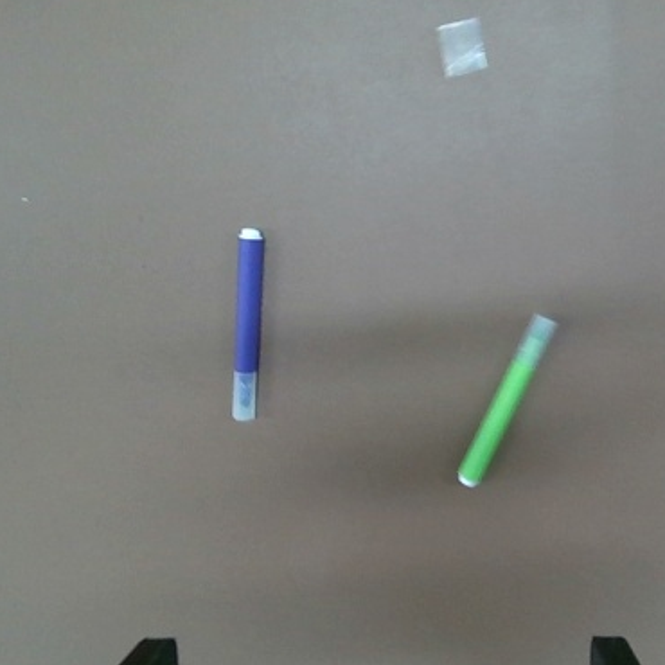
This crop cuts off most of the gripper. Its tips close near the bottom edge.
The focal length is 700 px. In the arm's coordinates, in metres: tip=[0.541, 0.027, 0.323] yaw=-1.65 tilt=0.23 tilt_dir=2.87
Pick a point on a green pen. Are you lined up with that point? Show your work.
Green pen: at (514, 383)
Spot straight below the gripper: (435, 333)
Offset right in the image ≈ 0.055 m
Offset up in the image ≈ -0.034 m
Image right, in the arm's axes = (cos(yaw), sin(yaw)) = (cos(-1.65), sin(-1.65)) = (-0.079, -0.997)
Image up, in the arm's axes = (-sin(yaw), cos(yaw)) = (0.997, -0.079)
Move = offset right × image right + offset up × image up = 0.055 × (-0.079, -0.997) + (-0.034) × (0.997, -0.079) = (-0.038, -0.052) m
Goal = tip + move = (0.541, 0.027) + (-0.038, -0.052) = (0.503, -0.025) m
Length of the move = √((-0.038)² + (-0.052)²) = 0.064 m
Lined up (within 0.02 m)? 0.064 ≥ 0.02, so no
